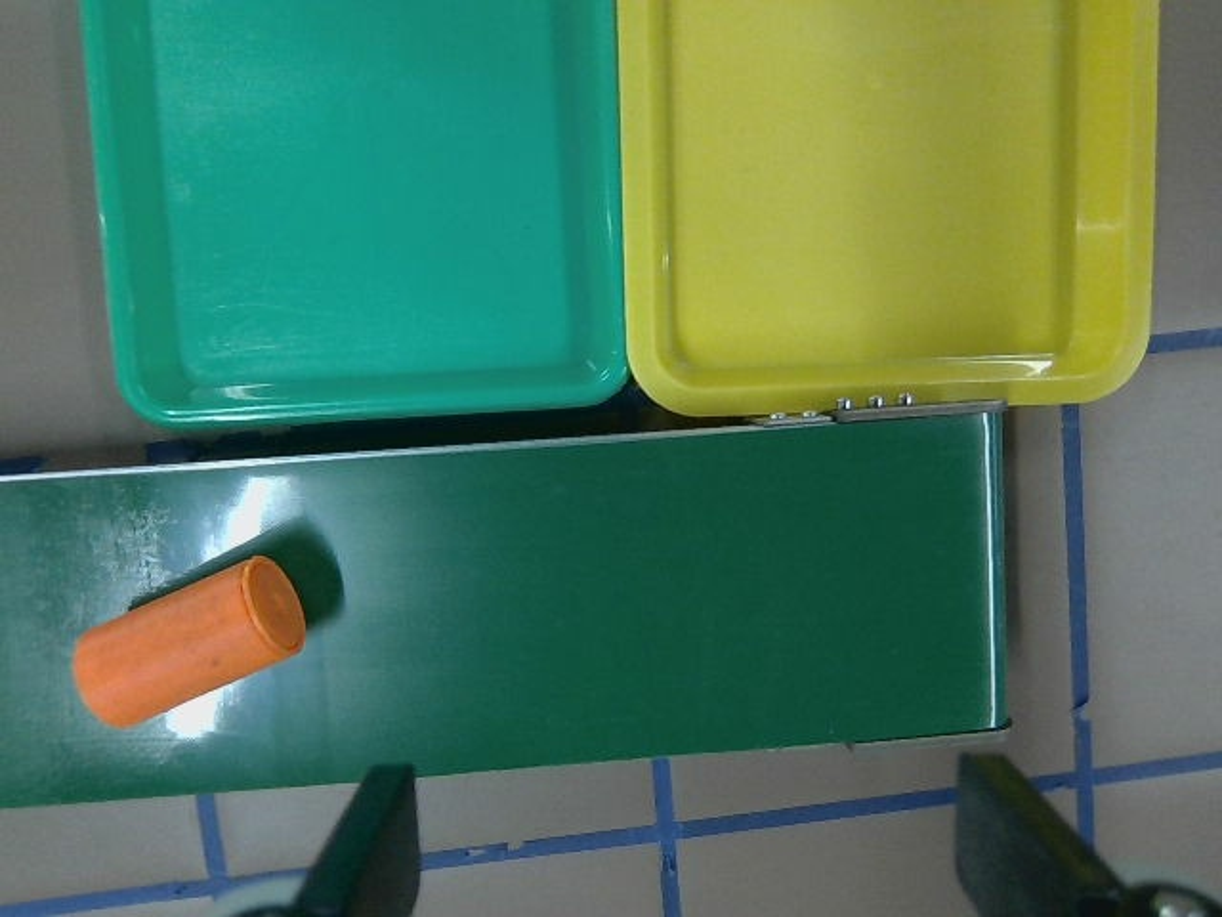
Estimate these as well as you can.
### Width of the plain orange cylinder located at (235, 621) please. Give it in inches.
The plain orange cylinder located at (235, 621): about 1.8 in.

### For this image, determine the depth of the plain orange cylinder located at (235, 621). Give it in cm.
Somewhere near 37.3 cm.

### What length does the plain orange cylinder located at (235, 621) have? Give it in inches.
Somewhere around 3.8 in.

